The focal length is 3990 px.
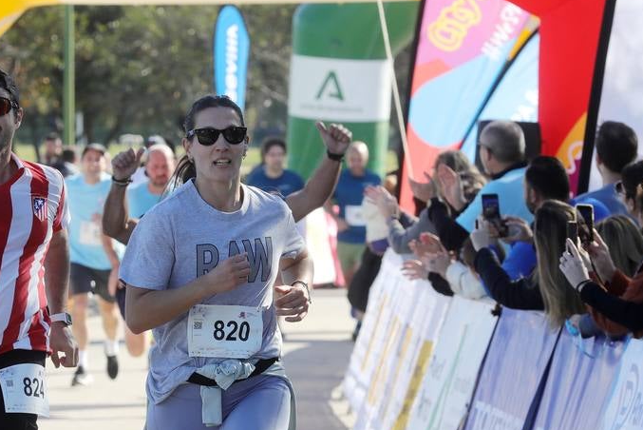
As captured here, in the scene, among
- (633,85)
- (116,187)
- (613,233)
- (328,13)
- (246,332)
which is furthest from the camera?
(328,13)

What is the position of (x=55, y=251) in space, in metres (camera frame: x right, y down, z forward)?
(-0.88, 0.12, 13.24)

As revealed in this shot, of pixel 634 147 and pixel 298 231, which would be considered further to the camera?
pixel 634 147

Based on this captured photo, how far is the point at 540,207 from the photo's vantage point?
51.6 feet

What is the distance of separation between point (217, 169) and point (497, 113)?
796 inches

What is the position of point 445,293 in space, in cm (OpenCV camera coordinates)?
(63, 39, 2006)

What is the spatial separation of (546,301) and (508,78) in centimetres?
1604

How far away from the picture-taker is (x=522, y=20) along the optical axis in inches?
1340

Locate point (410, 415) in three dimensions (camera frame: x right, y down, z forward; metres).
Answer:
(0.47, 1.05, 20.86)

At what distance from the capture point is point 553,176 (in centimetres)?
1836

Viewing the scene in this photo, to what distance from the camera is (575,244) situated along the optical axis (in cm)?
1484

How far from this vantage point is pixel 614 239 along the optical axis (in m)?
16.2

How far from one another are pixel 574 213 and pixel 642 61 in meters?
4.63

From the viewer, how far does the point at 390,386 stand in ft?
74.4

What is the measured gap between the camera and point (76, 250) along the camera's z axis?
102 ft

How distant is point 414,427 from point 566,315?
15.0ft

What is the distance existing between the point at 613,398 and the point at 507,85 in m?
17.3

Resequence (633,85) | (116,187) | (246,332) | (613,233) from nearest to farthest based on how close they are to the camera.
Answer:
(246,332) < (116,187) < (613,233) < (633,85)

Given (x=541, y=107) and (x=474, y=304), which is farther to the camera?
(x=541, y=107)

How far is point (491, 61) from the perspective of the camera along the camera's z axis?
33.5 m

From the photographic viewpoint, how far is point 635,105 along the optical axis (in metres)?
20.1

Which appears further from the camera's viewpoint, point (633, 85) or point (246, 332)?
point (633, 85)

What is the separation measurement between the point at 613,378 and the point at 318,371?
66.4 ft
